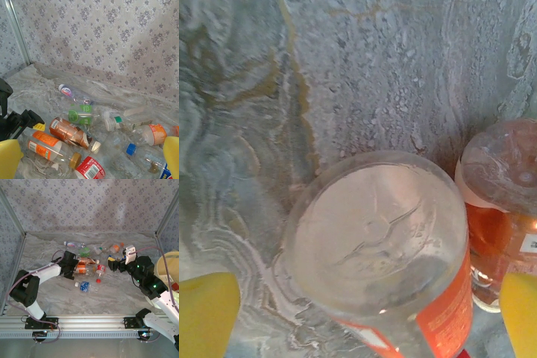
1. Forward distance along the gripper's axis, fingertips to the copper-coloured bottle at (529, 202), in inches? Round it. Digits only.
1
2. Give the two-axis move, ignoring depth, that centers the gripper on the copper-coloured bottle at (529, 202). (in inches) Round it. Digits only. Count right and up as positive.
(+2, +1)
